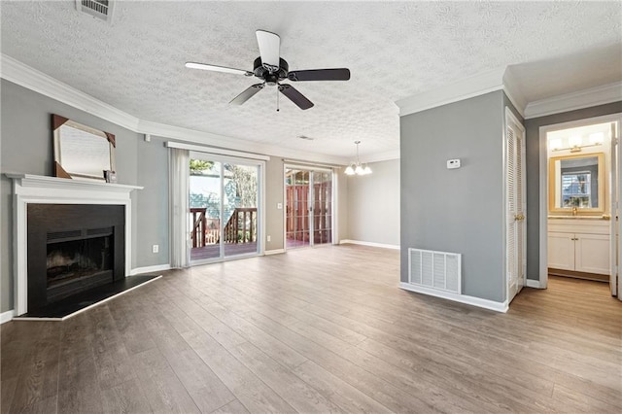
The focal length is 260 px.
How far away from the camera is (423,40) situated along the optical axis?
2.34 metres

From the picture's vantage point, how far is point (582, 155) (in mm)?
4312

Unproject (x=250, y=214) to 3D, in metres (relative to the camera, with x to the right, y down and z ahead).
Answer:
(-1.43, 0.17, 6.23)

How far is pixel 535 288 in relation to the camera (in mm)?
3754

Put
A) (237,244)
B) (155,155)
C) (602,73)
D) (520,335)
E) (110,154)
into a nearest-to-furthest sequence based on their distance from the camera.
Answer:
(520,335) < (602,73) < (110,154) < (155,155) < (237,244)

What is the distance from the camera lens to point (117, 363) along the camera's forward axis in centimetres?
198

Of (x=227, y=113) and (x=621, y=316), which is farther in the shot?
(x=227, y=113)

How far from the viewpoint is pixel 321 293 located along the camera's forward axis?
139 inches

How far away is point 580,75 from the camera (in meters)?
2.98

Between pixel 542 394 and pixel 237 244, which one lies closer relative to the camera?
pixel 542 394

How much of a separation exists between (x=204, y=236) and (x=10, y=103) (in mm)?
3524

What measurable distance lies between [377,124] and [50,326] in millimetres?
5148

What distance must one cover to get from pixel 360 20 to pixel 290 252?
18.0 ft

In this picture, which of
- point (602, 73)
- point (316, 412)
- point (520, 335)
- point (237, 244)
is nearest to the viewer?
point (316, 412)

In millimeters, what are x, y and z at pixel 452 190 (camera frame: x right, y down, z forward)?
(1760, -200, 3283)

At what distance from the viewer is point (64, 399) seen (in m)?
1.62

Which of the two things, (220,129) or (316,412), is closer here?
(316,412)

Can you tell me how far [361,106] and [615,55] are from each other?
2605 mm

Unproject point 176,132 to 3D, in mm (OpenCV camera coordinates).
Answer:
(-2523, -1394, 4945)

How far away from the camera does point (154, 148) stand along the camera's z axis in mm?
4777

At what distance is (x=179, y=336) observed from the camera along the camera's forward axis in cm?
239

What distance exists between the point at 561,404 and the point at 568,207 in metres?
4.19

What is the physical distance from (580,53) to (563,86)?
2.91 ft
